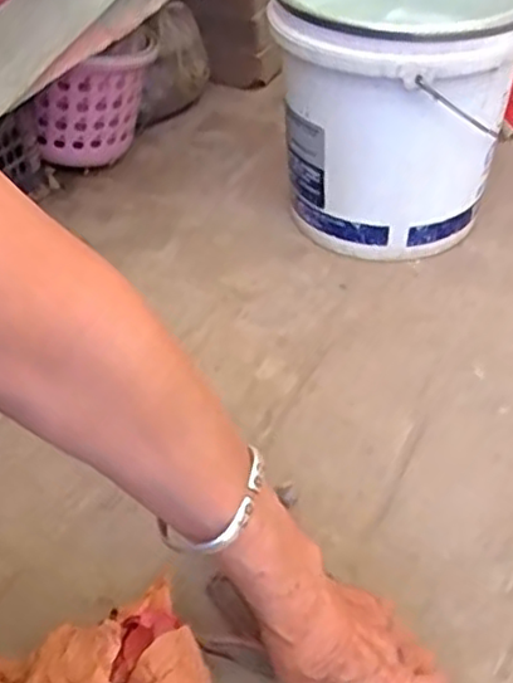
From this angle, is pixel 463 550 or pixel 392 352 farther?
pixel 392 352

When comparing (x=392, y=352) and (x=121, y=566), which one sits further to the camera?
(x=392, y=352)

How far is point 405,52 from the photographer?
0.717 meters

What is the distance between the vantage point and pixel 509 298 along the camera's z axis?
84.7 cm

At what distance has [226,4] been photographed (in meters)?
1.166

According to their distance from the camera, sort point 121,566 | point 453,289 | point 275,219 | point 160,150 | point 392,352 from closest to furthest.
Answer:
point 121,566 < point 392,352 < point 453,289 < point 275,219 < point 160,150

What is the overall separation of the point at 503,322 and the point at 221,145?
0.452 metres

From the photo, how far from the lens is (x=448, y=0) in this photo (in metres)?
0.849

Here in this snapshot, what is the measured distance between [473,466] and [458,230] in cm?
32.3

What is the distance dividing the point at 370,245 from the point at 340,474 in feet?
1.034

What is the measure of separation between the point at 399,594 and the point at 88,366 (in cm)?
37.6

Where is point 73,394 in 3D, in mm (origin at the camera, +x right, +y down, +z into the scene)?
(-73, 21, 309)

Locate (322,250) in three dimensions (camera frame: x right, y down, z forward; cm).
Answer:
(7.6, -10.3, 90.5)

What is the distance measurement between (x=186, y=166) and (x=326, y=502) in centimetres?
56.5

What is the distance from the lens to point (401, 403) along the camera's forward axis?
2.355 feet

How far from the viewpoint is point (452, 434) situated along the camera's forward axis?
692 mm

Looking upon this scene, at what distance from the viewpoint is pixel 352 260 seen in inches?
34.79

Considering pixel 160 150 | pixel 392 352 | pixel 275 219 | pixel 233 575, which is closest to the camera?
pixel 233 575

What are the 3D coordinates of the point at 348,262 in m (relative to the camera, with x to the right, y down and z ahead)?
(0.104, -0.088, 0.884)

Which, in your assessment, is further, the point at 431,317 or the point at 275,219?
the point at 275,219

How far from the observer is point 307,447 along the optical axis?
675 mm

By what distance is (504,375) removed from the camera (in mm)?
749

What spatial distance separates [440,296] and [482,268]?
0.239 feet
